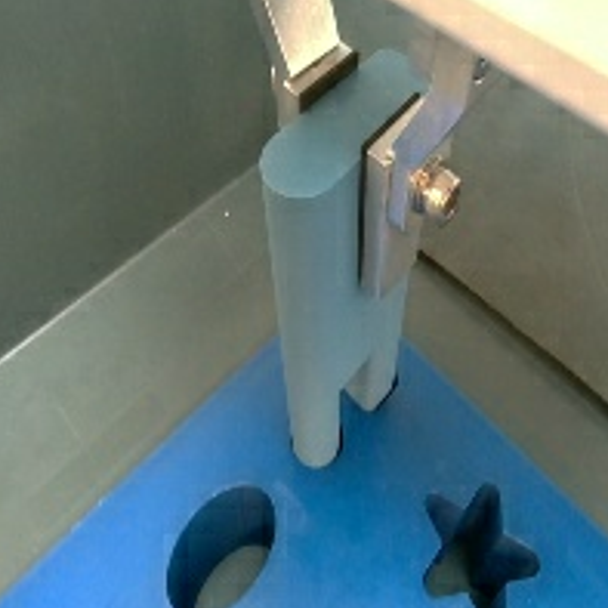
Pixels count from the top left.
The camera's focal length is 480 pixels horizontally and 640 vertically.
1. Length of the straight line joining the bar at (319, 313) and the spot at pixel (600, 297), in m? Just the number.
0.211
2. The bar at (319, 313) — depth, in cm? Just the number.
14.2
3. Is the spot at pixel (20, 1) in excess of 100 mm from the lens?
Yes.
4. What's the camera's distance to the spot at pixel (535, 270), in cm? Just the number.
29.1
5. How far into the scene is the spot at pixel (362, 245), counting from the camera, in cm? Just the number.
13.7
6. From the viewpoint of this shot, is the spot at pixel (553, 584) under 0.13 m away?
No.
